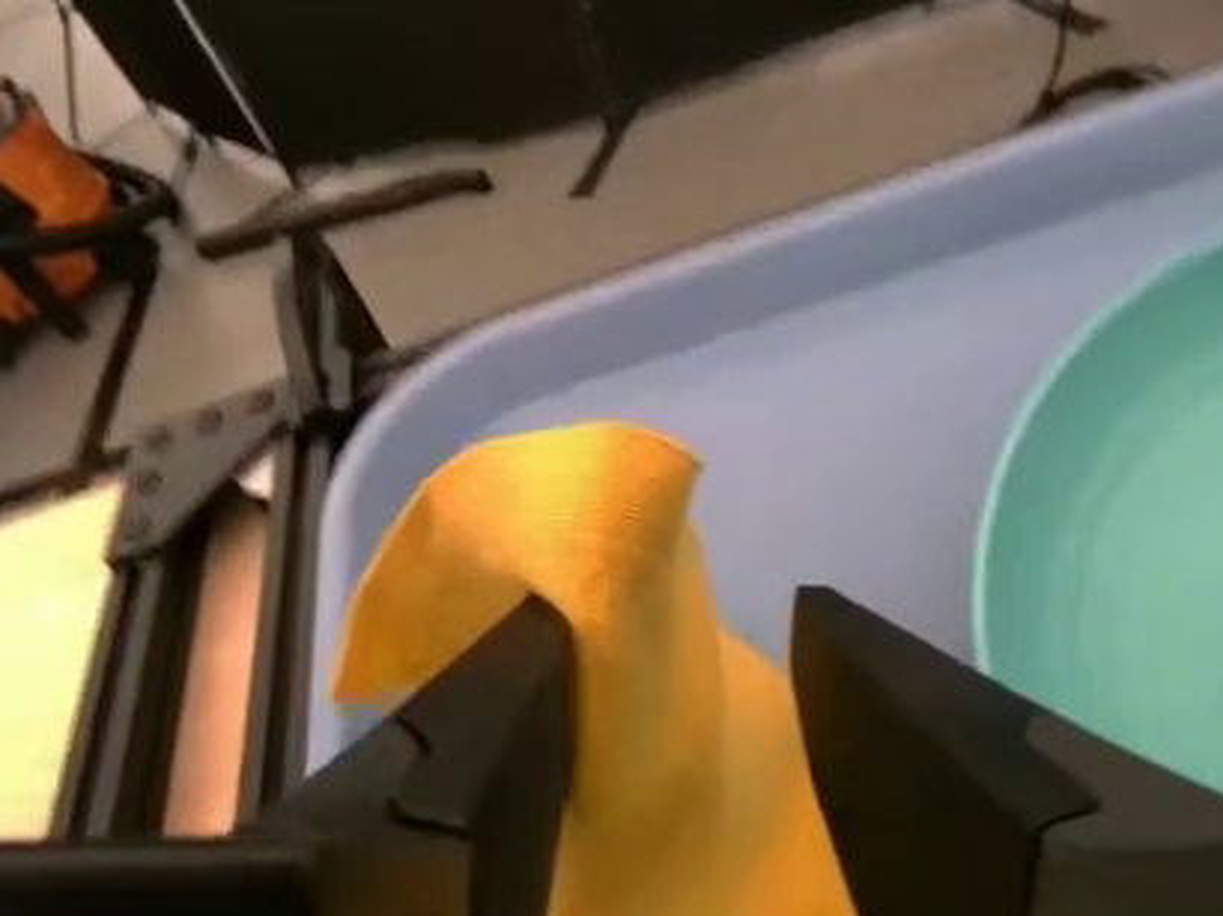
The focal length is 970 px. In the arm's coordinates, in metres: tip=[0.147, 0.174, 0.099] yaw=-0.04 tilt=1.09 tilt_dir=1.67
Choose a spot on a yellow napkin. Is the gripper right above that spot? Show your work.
Yellow napkin: pixel (574, 547)
Spot straight below the gripper: (669, 621)
Error right in the image ≈ -0.007 m
Error up in the image ≈ 0.003 m
Image right, in the arm's axes = (cos(yaw), sin(yaw)) = (cos(-0.04), sin(-0.04)) = (0.999, -0.040)
Image up, in the arm's axes = (-sin(yaw), cos(yaw)) = (0.040, 0.999)
Move = error right * image right + error up * image up = -0.007 * (0.999, -0.040) + 0.003 * (0.040, 0.999) = (-0.007, 0.003) m
Target = tip + move = (0.147, 0.174) + (-0.007, 0.003) = (0.140, 0.177) m
Length of the move = sqrt((-0.007)^2 + 0.003^2) = 0.008 m
Lined up (within 0.02 m)? 0.008 < 0.02, so yes
